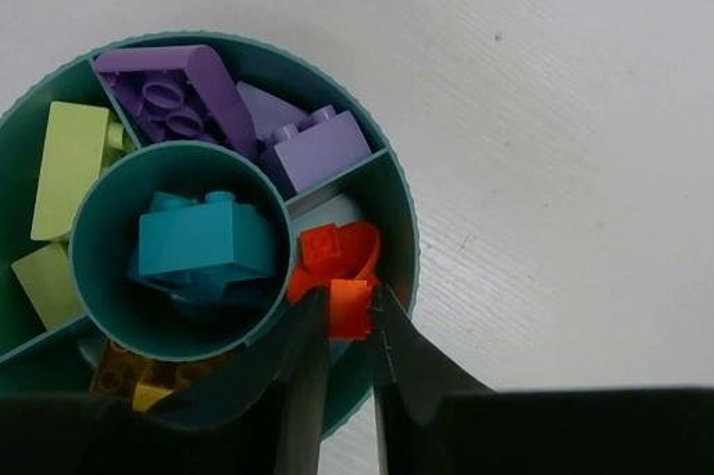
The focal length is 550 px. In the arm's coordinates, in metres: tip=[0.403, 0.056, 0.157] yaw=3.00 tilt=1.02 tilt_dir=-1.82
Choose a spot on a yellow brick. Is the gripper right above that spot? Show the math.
Yellow brick: pixel (43, 277)
Where the gripper would land: (350, 297)
Offset right in the picture: about -0.104 m
Offset up in the picture: about 0.008 m
Picture right, in the arm's axes = (cos(yaw), sin(yaw)) = (cos(3.00), sin(3.00)) = (-0.990, 0.141)
Picture up, in the arm's axes = (-sin(yaw), cos(yaw)) = (-0.141, -0.990)
Move = offset right * picture right + offset up * picture up = -0.104 * (-0.990, 0.141) + 0.008 * (-0.141, -0.990) = (0.102, -0.023) m
Goal = tip + move = (0.403, 0.056) + (0.102, -0.023) = (0.505, 0.033) m
Distance to move = sqrt(0.102^2 + (-0.023)^2) = 0.105 m
Lined up (within 0.02 m)? 0.105 >= 0.02, so no
